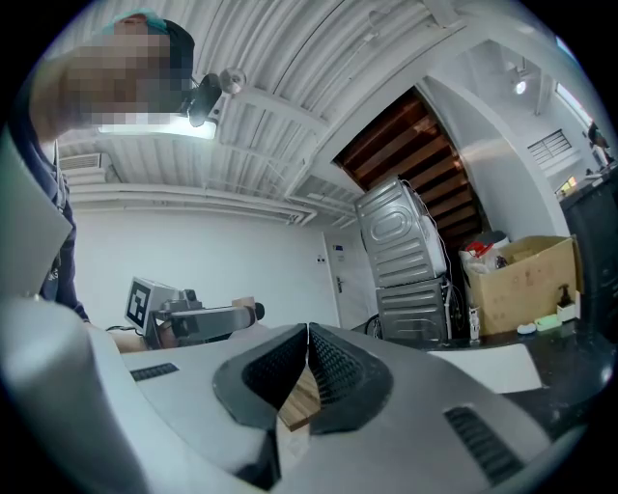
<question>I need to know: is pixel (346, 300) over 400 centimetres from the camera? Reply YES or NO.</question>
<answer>NO.</answer>
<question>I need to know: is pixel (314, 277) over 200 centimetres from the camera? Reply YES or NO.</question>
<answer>YES.</answer>
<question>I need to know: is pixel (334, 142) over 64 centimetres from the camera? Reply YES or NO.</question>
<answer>YES.</answer>
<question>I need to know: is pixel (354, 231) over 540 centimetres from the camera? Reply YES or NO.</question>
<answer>NO.</answer>
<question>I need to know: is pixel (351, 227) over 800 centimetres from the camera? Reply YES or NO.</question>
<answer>NO.</answer>
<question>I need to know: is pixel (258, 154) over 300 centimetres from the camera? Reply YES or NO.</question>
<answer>NO.</answer>
